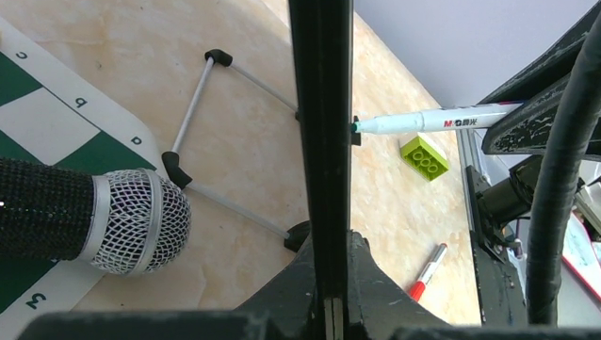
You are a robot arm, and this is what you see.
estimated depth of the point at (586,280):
0.83 m
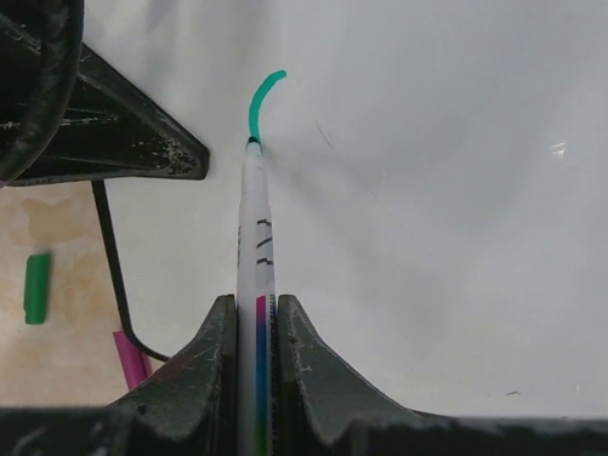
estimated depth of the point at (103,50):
0.17 m
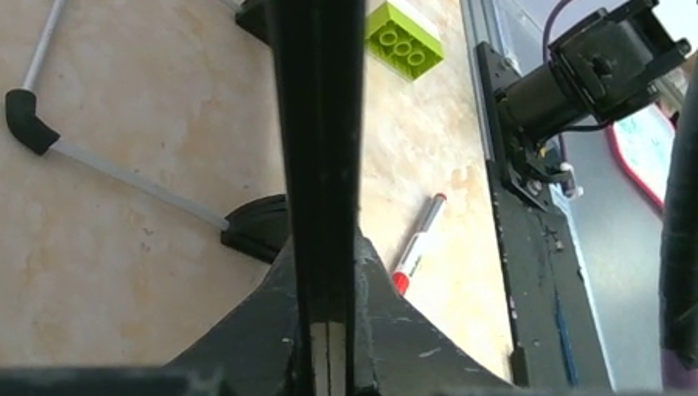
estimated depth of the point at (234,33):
0.38 m
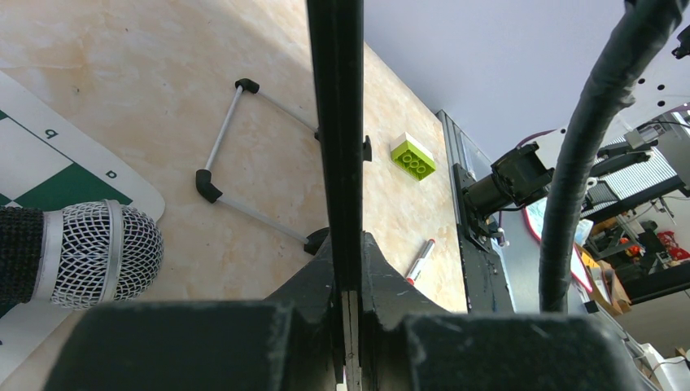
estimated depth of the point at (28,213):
0.14 m
